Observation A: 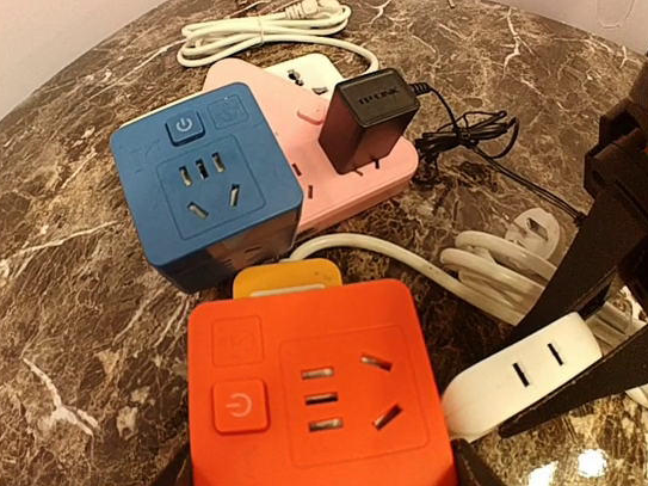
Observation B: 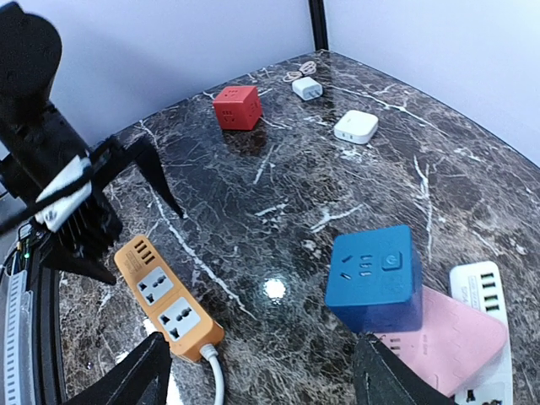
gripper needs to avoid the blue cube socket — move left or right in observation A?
Right.
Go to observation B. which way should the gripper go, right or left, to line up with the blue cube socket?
Right.
